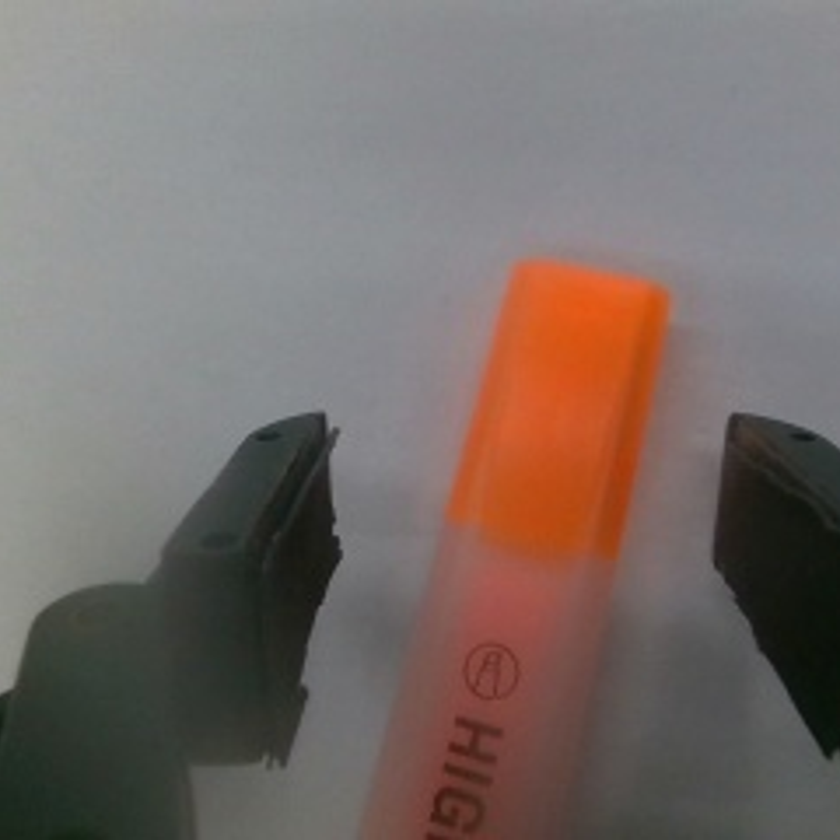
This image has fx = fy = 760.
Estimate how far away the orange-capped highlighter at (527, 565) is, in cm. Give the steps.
Actual span ~ 2.3 cm
Opposite edges: (443, 544), (610, 586)
Span in pixels = sqrt((610 - 443)**2 + (586 - 544)**2) = 172 px
Depth = focal length * actual span / span in pixels = 760 * 2.3 / 172 = 10.2 cm
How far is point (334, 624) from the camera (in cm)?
11.5
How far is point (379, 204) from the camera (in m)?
0.13
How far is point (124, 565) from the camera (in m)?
0.12
